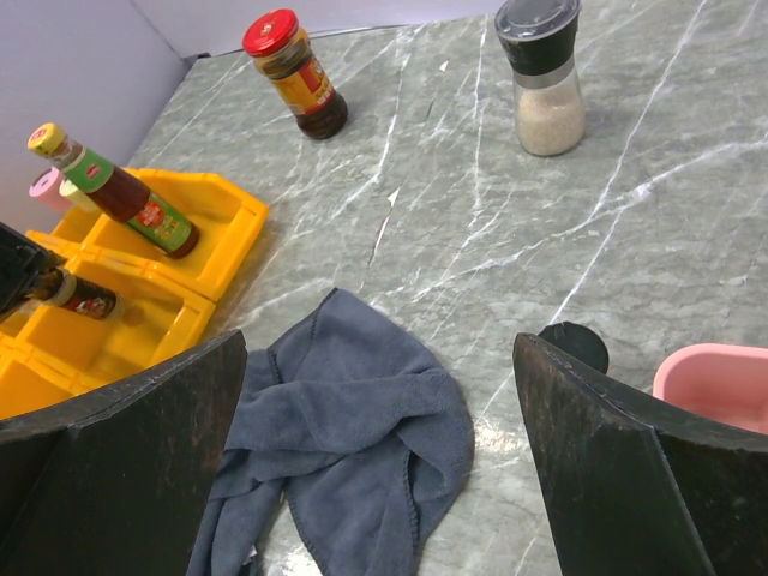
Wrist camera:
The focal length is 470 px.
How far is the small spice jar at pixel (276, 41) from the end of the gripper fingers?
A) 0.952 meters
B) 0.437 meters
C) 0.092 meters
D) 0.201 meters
B

